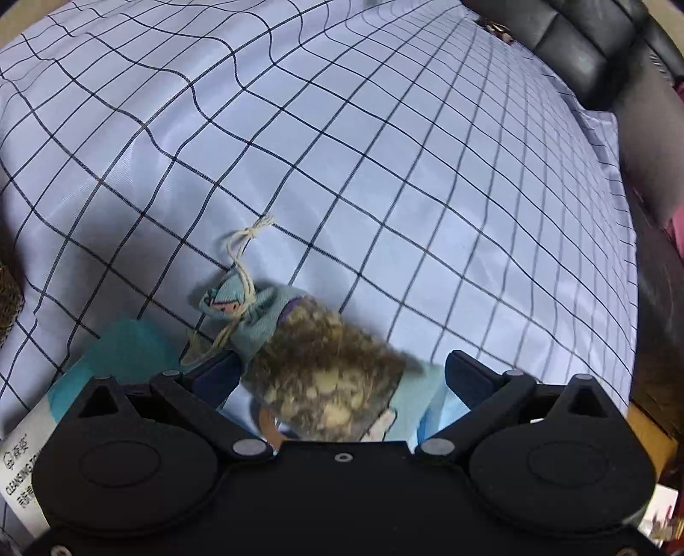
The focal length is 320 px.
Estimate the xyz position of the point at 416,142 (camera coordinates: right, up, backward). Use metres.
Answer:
(0.056, 0.106, -0.228)

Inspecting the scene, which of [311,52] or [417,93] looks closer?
[311,52]

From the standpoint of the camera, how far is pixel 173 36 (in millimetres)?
157

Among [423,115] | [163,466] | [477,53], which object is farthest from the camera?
[477,53]

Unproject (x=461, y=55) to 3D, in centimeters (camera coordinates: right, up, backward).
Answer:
(14.6, 28.0, -31.1)

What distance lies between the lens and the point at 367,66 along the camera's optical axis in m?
0.24

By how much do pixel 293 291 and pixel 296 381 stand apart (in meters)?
0.04

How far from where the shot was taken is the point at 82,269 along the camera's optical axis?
0.14m

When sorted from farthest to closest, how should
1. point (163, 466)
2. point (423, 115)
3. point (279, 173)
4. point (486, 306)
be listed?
point (423, 115) → point (486, 306) → point (279, 173) → point (163, 466)

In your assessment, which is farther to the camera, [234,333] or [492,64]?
[492,64]

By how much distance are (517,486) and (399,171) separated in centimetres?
20.7

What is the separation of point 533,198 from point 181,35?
330mm

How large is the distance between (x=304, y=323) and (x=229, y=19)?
220mm

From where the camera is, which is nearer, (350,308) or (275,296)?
(275,296)

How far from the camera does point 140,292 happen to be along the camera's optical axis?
14.9 cm

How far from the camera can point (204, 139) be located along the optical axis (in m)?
0.17

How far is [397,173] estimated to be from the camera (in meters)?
0.21

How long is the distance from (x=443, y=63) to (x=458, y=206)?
0.20 metres

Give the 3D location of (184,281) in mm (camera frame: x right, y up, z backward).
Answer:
(-89, -1, -162)

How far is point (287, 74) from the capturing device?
0.21m

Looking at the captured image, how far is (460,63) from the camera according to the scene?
302 millimetres

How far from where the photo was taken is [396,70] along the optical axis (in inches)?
9.84

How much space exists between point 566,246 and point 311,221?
0.828ft
